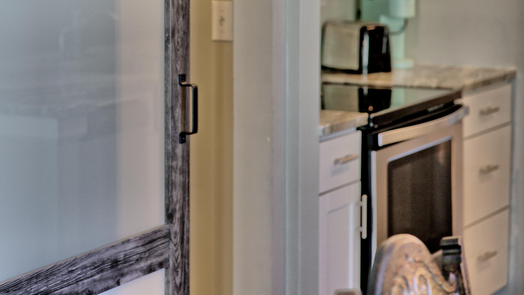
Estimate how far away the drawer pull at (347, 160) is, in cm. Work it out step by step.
Endpoints: (333, 163), (359, 155)
True size ≈ 7.9 cm
Size in pixels = sqrt((359 - 333)^2 + (163 - 155)^2) = 27 px
Focal length ≈ 1600 px
Depth = focal length * true size / size in pixels = 1600 * 7.9 / 27 = 468.1 cm
